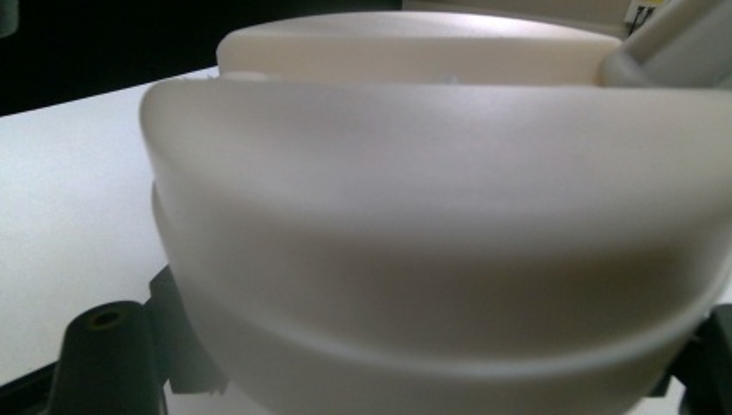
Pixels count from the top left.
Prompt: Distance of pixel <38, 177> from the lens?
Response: 24.5 cm

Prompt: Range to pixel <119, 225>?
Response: 20.5 cm

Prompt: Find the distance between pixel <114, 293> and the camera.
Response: 16.8 cm

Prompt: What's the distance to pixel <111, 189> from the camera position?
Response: 23.4 cm

